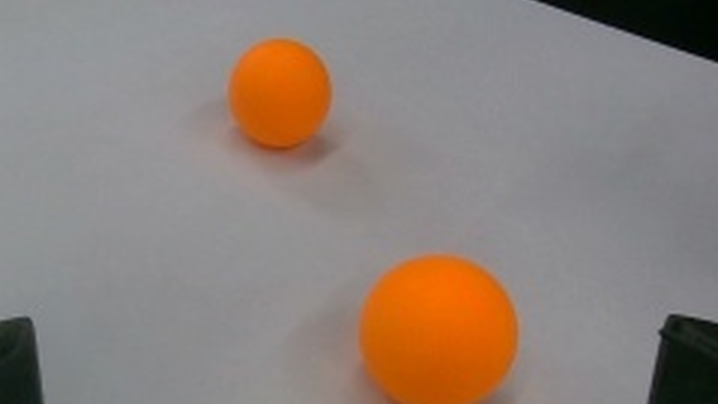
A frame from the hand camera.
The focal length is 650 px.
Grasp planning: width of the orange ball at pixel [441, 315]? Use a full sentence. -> The orange ball at pixel [441, 315] is approximately 4 cm in width.
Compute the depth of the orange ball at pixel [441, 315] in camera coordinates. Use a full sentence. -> The depth at the orange ball at pixel [441, 315] is 15 cm.
